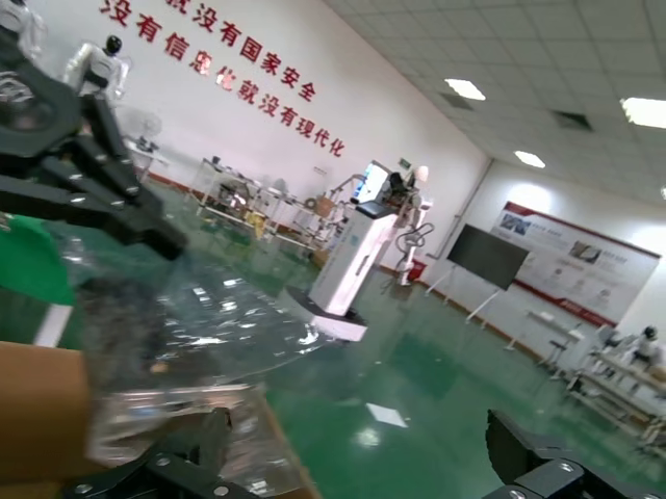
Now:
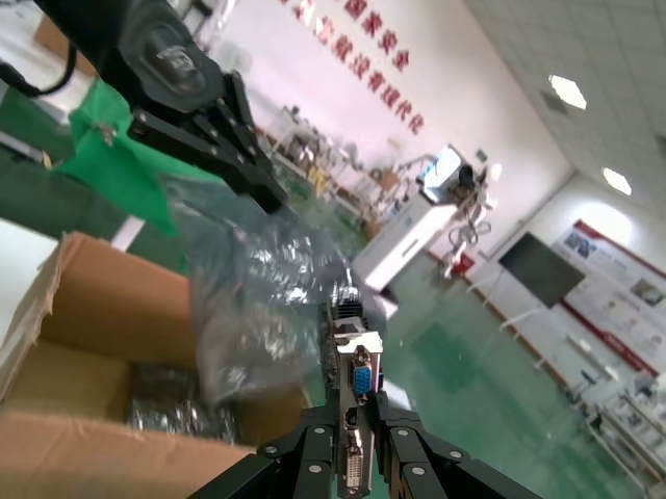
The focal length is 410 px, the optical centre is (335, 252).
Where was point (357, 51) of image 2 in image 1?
[263, 92]
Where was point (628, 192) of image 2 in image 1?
[542, 166]
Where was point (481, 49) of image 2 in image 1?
[378, 67]
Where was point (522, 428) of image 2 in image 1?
[515, 412]
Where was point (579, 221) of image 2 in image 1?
[508, 203]
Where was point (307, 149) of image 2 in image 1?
[237, 195]
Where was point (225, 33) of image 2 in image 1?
[126, 101]
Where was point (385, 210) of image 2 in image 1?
[328, 236]
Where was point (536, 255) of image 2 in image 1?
[479, 243]
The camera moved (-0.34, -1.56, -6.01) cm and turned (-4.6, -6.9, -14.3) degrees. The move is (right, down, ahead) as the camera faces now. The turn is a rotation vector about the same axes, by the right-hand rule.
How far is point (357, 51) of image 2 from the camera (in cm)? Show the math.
Same point in image 1: (263, 92)
Lens distortion: small
Without the rotation = (263, 92) rotated by (4.6, 6.9, 14.3) degrees = (358, 47)
Parallax in y = 47 - 51 = -4 px, too small to triangulate
Depth by eye ≈ 570.6 cm
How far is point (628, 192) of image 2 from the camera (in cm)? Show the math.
Same point in image 1: (542, 166)
Lens distortion: small
Without the rotation = (542, 166) rotated by (4.6, 6.9, 14.3) degrees = (633, 189)
Parallax in x = 633 - 628 = 5 px, too small to triangulate
Depth by eye ≈ 661.8 cm
